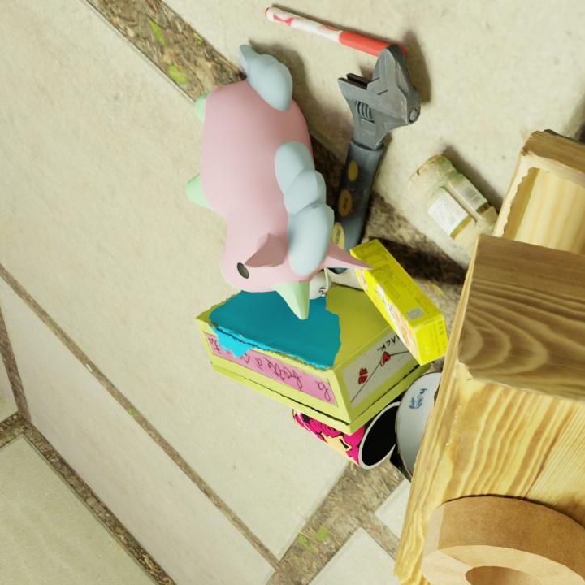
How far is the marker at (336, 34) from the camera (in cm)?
57.3
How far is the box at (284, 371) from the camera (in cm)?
75.4
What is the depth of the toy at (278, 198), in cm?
62.6
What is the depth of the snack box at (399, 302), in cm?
63.6
